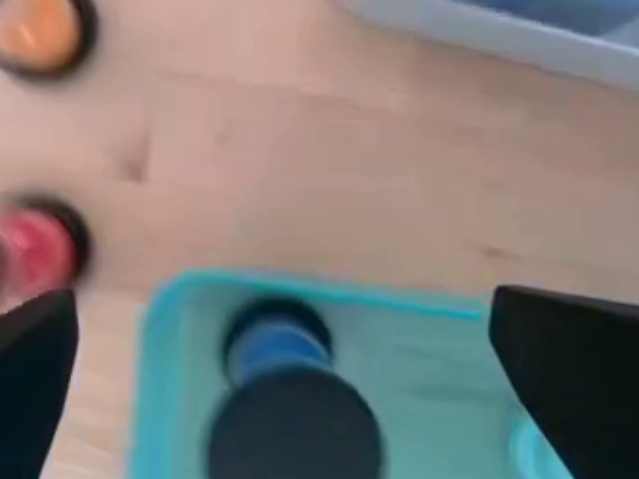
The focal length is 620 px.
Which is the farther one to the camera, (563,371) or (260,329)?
(260,329)

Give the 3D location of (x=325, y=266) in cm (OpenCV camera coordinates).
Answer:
(0.2, 1.1, 25.8)

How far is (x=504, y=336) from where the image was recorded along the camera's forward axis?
0.11m

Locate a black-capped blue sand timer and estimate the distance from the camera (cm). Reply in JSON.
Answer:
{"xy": [283, 424], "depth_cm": 15.7}

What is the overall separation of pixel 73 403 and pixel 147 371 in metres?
0.04

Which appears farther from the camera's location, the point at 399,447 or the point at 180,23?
the point at 399,447

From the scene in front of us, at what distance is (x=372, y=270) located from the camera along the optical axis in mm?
260

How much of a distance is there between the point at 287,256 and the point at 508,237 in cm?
9.1

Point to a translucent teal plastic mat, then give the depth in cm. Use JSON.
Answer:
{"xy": [428, 386], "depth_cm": 26.7}

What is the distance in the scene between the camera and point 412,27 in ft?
0.78

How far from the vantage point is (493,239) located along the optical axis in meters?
0.26

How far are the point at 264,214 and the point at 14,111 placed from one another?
0.11 meters

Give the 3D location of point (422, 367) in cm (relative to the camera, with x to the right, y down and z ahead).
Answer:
(4.1, 5.2, 26.6)

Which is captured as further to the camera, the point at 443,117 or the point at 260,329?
the point at 443,117

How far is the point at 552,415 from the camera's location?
10.0cm

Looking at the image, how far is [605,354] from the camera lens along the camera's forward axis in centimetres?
8.8

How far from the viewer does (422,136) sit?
25.7 centimetres

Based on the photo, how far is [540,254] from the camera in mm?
267
